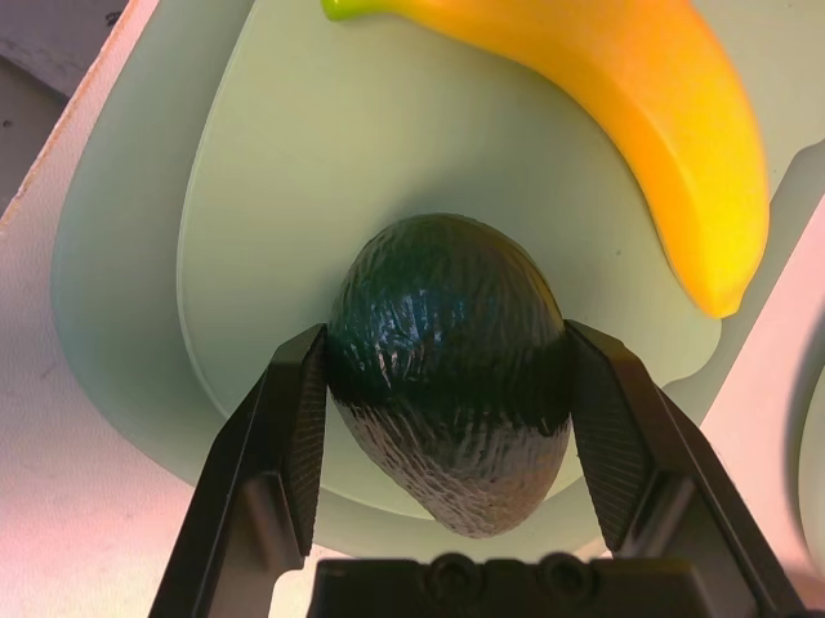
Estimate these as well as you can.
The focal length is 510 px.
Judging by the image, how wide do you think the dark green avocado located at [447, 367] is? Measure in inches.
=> 2.7 in
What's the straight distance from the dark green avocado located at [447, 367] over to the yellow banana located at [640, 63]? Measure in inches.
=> 4.2 in
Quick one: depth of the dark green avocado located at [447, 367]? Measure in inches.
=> 4.2 in
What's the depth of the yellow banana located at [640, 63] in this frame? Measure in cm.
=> 14.2 cm
